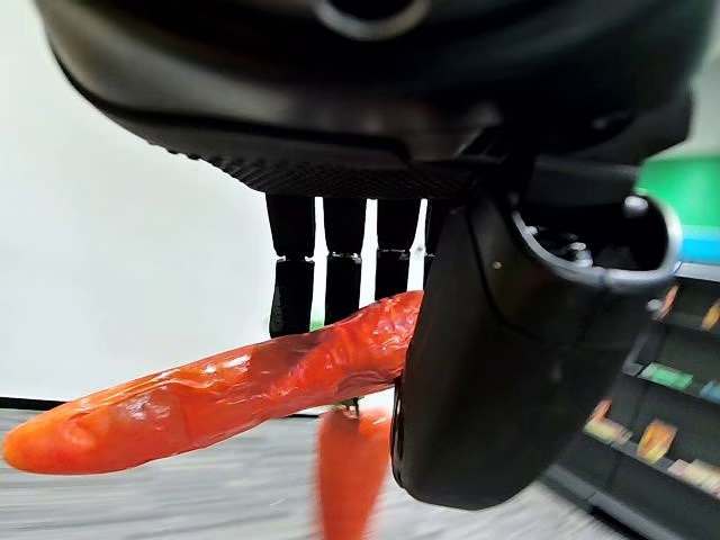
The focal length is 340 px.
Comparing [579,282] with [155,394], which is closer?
[579,282]

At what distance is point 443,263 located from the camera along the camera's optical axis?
65 mm

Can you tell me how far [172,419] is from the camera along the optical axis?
0.090m

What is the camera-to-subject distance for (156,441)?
3.53 inches

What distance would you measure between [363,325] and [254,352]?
3.6 cm

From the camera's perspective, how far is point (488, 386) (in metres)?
0.063

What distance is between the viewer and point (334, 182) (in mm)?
76

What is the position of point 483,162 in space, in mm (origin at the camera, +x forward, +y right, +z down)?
(60, 19, -21)

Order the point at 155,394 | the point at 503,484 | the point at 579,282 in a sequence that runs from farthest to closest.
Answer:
the point at 155,394 > the point at 503,484 > the point at 579,282

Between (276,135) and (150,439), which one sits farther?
(150,439)

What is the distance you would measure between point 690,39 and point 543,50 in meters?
0.017

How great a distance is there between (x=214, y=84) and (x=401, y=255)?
106 mm

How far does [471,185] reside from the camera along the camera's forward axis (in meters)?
0.065

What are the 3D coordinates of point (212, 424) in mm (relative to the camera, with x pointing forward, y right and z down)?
(93, -45, 38)

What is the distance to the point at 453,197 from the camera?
0.077 m

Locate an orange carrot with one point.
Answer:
[214, 395]

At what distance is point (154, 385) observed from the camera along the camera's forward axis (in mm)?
96

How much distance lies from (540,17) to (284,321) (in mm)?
119
